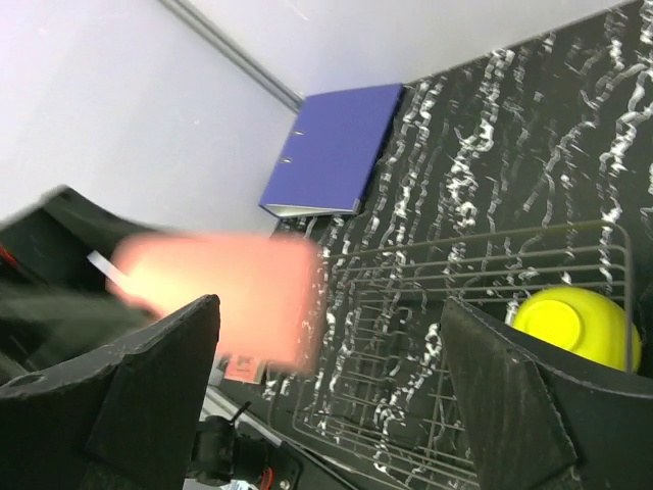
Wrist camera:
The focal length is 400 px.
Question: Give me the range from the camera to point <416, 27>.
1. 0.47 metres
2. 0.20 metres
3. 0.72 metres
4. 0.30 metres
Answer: 3

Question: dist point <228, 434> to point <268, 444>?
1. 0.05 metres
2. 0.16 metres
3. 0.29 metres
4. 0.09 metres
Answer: 4

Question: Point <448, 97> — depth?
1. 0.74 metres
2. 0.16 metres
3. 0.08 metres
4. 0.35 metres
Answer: 1

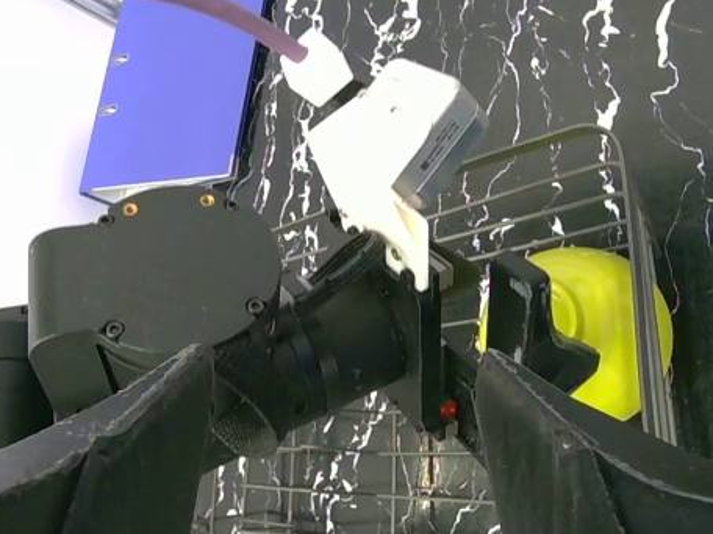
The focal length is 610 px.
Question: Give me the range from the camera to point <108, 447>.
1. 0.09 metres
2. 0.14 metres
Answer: 1

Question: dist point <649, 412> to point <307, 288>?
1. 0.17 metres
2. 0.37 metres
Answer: 1

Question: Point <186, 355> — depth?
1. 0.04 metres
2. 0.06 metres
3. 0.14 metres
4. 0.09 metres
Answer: 3

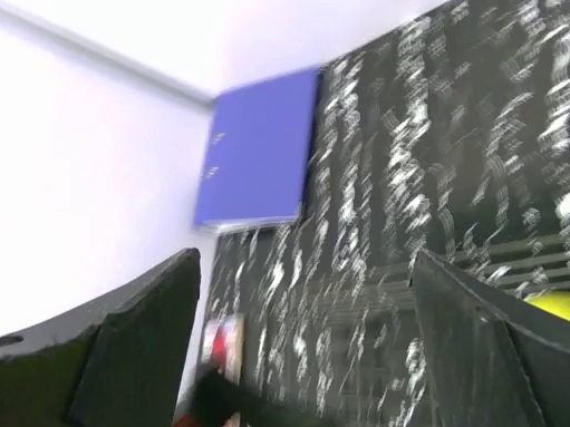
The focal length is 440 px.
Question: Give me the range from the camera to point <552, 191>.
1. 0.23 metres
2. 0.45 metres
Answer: 2

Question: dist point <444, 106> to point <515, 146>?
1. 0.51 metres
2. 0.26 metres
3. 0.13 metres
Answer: 3

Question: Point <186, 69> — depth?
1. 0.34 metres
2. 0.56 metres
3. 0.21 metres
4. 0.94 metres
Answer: 4

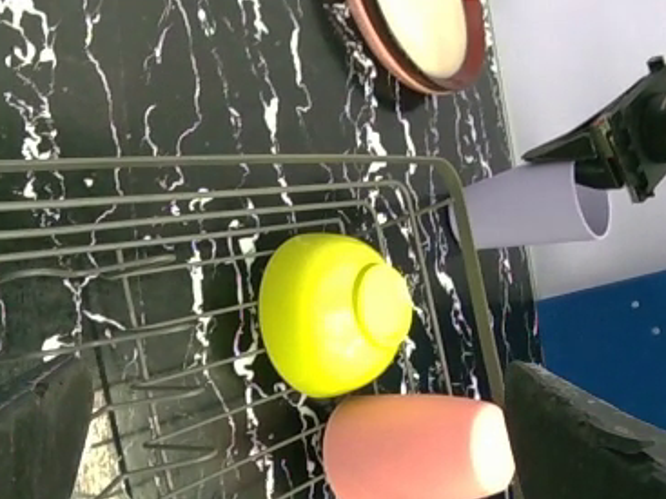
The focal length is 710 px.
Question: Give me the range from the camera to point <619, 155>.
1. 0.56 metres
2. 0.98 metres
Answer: 1

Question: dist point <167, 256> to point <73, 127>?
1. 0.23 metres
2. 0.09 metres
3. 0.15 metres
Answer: 2

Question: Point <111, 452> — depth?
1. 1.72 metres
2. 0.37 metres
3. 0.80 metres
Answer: 2

